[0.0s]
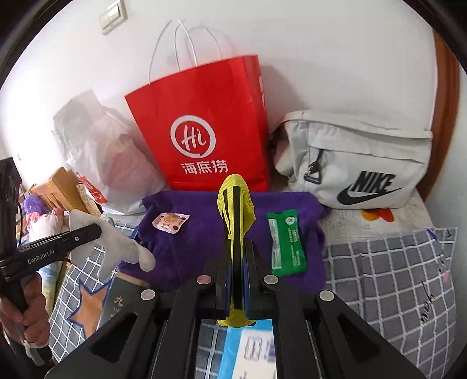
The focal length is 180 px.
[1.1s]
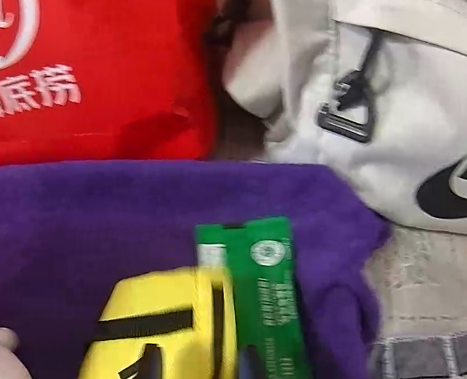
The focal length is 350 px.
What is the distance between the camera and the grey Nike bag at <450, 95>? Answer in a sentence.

It's 15.6cm away.

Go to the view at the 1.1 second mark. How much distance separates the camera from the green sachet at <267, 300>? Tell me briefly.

17.5cm or so.

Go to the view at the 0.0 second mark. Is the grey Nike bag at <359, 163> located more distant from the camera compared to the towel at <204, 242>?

No.

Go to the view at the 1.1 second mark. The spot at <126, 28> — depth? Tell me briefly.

16.6cm or so.

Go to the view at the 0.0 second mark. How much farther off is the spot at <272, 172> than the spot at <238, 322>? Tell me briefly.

27.9cm, approximately.

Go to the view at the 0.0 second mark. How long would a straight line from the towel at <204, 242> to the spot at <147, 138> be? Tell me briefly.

roughly 23.2cm

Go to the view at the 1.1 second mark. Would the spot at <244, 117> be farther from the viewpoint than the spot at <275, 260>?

Yes.

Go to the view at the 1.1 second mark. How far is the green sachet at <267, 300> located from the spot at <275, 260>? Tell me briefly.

Around 2.5cm.

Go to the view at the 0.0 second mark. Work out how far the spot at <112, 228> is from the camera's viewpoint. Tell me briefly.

18.1cm or so.

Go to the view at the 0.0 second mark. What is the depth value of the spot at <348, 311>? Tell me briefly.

About 4.7cm from the camera.

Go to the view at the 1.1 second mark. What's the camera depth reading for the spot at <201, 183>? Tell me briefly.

21.0cm from the camera.

